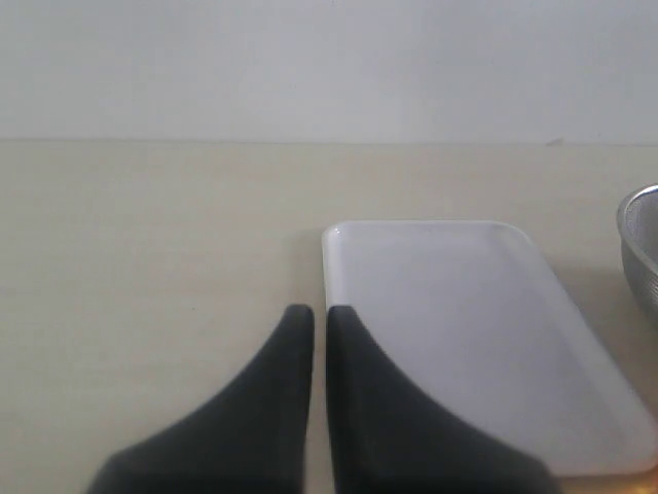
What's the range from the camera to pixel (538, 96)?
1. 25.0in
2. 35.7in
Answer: 1.
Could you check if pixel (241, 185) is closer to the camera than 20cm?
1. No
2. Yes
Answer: 1.
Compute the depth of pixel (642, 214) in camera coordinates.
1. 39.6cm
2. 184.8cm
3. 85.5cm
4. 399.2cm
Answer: 1.
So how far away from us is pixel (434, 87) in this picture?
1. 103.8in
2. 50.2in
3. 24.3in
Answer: 3.
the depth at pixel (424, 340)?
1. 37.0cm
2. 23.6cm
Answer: 1.
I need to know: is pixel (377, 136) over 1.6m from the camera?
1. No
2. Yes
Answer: 1.
